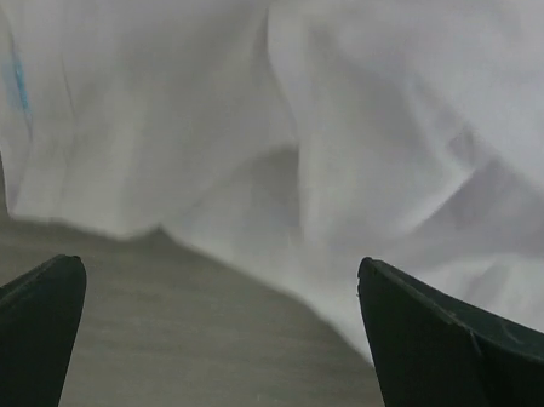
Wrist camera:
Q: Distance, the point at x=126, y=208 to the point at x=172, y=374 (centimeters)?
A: about 8.7 cm
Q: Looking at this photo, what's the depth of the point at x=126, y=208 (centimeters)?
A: about 20.0 cm
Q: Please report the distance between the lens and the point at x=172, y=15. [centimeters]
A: about 18.3 cm
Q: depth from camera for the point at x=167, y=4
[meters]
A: about 0.180 m
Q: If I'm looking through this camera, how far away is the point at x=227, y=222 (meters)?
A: about 0.207 m
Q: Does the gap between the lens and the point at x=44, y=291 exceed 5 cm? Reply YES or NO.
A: YES
